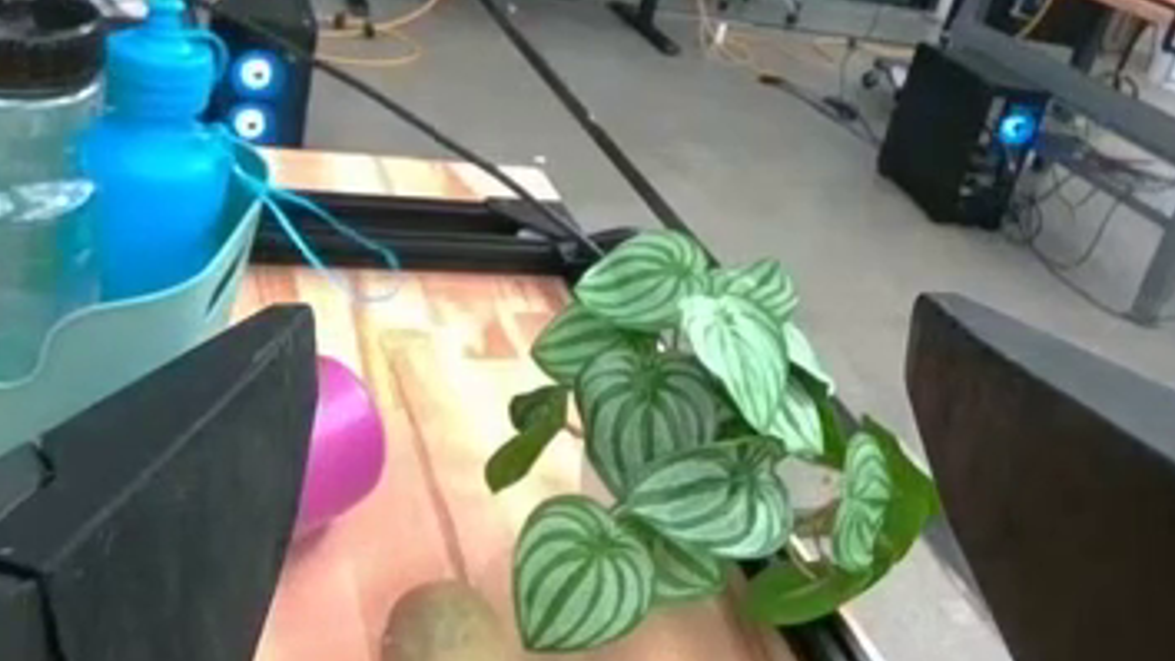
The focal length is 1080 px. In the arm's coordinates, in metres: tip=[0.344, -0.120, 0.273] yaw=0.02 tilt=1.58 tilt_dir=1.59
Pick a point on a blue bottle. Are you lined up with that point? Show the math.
Blue bottle: pixel (160, 131)
Spot straight below the gripper: below the picture
Error right in the picture: about -0.160 m
Error up in the picture: about 0.365 m
Picture right, in the arm's axes = (cos(yaw), sin(yaw)) = (cos(0.02), sin(0.02)) = (1.000, 0.020)
Picture up, in the arm's axes = (-sin(yaw), cos(yaw)) = (-0.020, 1.000)
Move = error right * picture right + error up * picture up = -0.160 * (1.000, 0.020) + 0.365 * (-0.020, 1.000) = (-0.167, 0.362) m
Target = tip + move = (0.344, -0.120) + (-0.167, 0.362) = (0.177, 0.242) m
Length of the move = sqrt((-0.167)^2 + 0.362^2) = 0.399 m
Lined up (within 0.02 m)? 0.399 >= 0.02, so no
